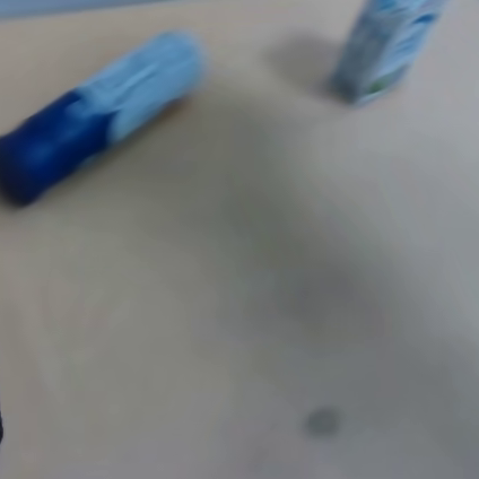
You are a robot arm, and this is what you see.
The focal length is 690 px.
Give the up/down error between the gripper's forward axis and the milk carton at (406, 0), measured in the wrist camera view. Up 0.015 meters.
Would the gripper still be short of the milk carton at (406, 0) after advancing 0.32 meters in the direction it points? Yep.
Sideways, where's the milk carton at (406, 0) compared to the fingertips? Right 0.111 meters.
